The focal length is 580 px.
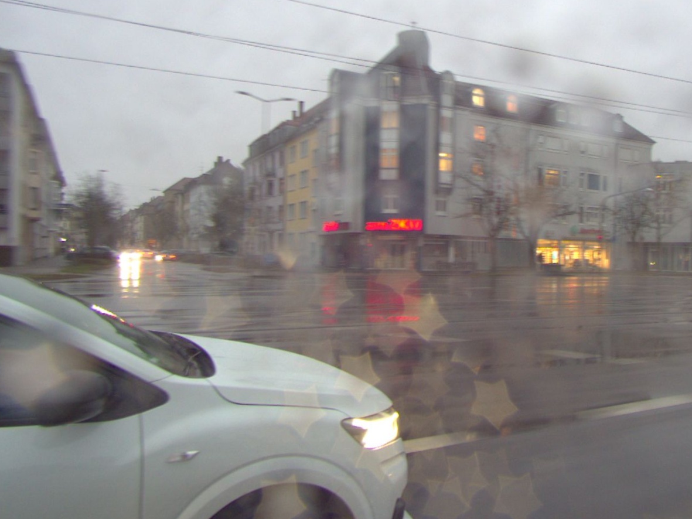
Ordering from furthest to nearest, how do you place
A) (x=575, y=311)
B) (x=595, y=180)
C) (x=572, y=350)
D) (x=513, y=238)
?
(x=595, y=180) → (x=513, y=238) → (x=575, y=311) → (x=572, y=350)

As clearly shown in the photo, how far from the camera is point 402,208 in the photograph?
46886 mm

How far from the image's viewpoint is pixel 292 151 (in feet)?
217

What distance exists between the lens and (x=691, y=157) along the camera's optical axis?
5532 centimetres

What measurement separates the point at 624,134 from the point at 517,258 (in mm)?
19590

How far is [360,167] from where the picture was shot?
158 feet

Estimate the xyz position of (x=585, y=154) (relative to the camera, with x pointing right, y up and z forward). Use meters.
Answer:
(24.53, 10.38, 56.67)

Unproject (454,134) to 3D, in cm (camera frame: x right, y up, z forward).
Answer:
(950, 1043, 4914)

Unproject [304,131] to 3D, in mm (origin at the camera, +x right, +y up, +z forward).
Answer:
(-4255, 13087, 62127)

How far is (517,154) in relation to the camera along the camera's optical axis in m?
53.2

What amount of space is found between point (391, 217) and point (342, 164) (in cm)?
631

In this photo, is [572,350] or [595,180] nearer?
[572,350]

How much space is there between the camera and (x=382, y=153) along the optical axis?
47409 mm

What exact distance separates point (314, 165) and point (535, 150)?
22140 millimetres

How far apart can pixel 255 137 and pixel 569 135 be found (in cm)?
3704

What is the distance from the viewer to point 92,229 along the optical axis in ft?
191

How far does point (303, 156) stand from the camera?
205 ft

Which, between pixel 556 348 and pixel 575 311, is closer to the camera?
pixel 556 348

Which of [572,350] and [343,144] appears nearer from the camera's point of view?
[572,350]

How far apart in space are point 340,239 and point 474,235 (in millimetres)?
14248

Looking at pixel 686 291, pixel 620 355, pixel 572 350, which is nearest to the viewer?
pixel 620 355

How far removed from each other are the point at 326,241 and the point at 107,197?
2123 cm

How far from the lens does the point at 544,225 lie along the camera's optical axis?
5434 cm
